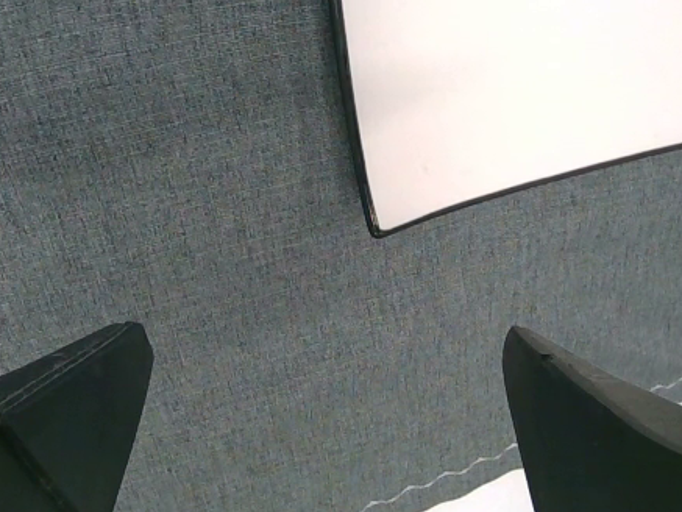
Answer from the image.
When you look at this picture and think about how far things are from the camera, which would you say is nearer, the surface at 272,450 or the surface at 532,445?
The surface at 532,445
When you look at this picture and think about how far things are from the camera, which would you say is nearer, the surface at 174,423 or the surface at 408,458?
The surface at 174,423
When you look at this picture and think about how far things are from the camera, which would you say is nearer, the surface at 319,327 or the surface at 267,145?
The surface at 267,145
Tell me the distance from the viewpoint to the surface at 423,145.
Approx. 23.8 cm
What is the direct line distance between the surface at 319,327 and the surface at 423,145?
Approx. 9.0 cm
